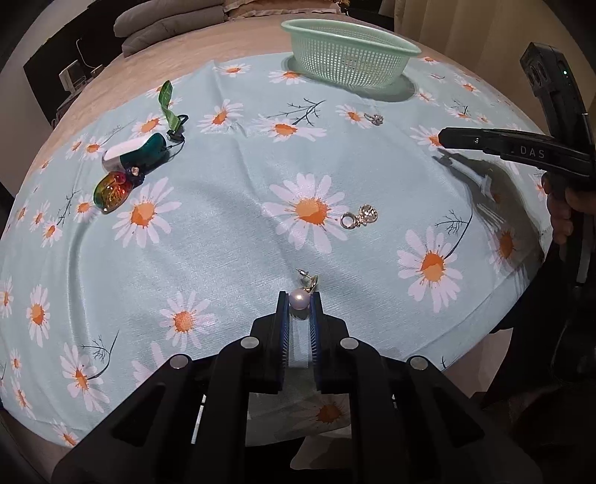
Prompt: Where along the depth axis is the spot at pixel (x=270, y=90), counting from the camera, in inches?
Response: 9.2 in

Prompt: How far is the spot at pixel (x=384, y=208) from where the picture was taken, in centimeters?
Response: 16.1 cm

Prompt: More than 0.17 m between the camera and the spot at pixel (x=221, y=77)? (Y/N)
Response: Y

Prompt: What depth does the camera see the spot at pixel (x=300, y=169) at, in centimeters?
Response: 17.1 cm

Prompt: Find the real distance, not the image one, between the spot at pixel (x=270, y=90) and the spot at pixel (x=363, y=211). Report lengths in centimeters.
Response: 19.7 cm

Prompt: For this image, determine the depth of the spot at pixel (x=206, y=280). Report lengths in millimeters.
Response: 135 mm

